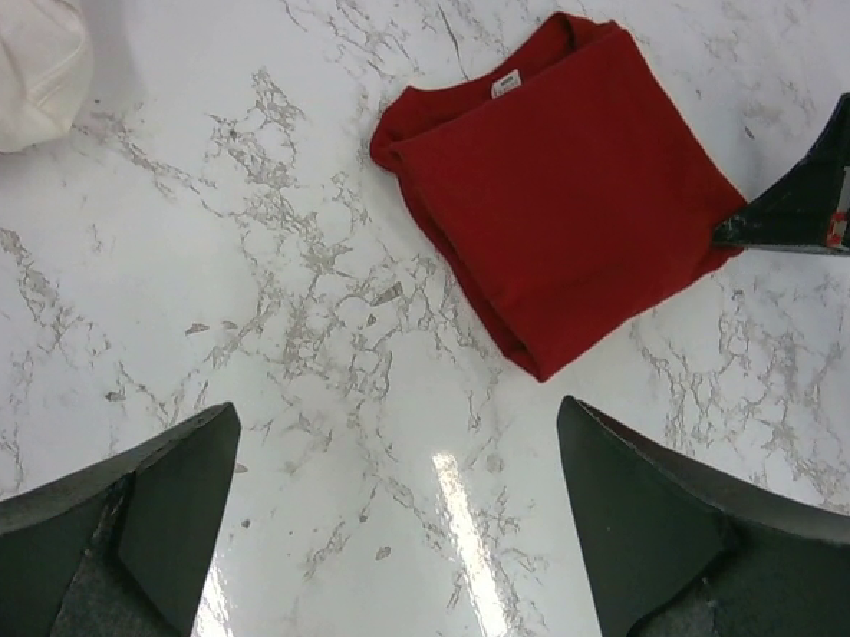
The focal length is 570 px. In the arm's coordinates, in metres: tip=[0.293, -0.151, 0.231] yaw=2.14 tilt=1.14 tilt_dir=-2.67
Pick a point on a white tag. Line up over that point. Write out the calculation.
White tag: at (510, 82)
Spot straight below the gripper: (333, 461)
Gap right in the image ~ 0.122 m
Gap up in the image ~ 0.277 m
Image right, in the arm's axes = (cos(yaw), sin(yaw)) = (cos(2.14), sin(2.14)) = (-0.539, 0.842)
Image up, in the arm's axes = (-sin(yaw), cos(yaw)) = (-0.842, -0.539)
Move = gap right * image right + gap up * image up = 0.122 * (-0.539, 0.842) + 0.277 * (-0.842, -0.539) = (-0.299, -0.047) m
Target = tip + move = (0.293, -0.151) + (-0.299, -0.047) = (-0.006, -0.198) m
Distance to move = sqrt((-0.299)**2 + (-0.047)**2) = 0.303 m
Lined up before moving (within 0.02 m)? 0.303 >= 0.02, so no
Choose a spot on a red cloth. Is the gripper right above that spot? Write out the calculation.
Red cloth: at (570, 200)
Spot straight below the gripper: (333, 461)
Gap right in the image ~ 0.150 m
Gap up in the image ~ 0.170 m
Image right, in the arm's axes = (cos(yaw), sin(yaw)) = (cos(2.14), sin(2.14)) = (-0.539, 0.842)
Image up, in the arm's axes = (-sin(yaw), cos(yaw)) = (-0.842, -0.539)
Move = gap right * image right + gap up * image up = 0.150 * (-0.539, 0.842) + 0.170 * (-0.842, -0.539) = (-0.224, 0.035) m
Target = tip + move = (0.293, -0.151) + (-0.224, 0.035) = (0.069, -0.116) m
Distance to move = sqrt((-0.224)**2 + 0.035**2) = 0.227 m
Lined up (within 0.02 m)? 0.227 >= 0.02, so no
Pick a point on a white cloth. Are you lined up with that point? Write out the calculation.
White cloth: at (12, 58)
Spot straight below the gripper: (333, 461)
Gap right in the image ~ -0.172 m
Gap up in the image ~ 0.190 m
Image right, in the arm's axes = (cos(yaw), sin(yaw)) = (cos(2.14), sin(2.14)) = (-0.539, 0.842)
Image up, in the arm's axes = (-sin(yaw), cos(yaw)) = (-0.842, -0.539)
Move = gap right * image right + gap up * image up = -0.172 * (-0.539, 0.842) + 0.190 * (-0.842, -0.539) = (-0.067, -0.247) m
Target = tip + move = (0.293, -0.151) + (-0.067, -0.247) = (0.226, -0.398) m
Distance to move = sqrt((-0.067)**2 + (-0.247)**2) = 0.256 m
Lined up (within 0.02 m)? 0.256 >= 0.02, so no
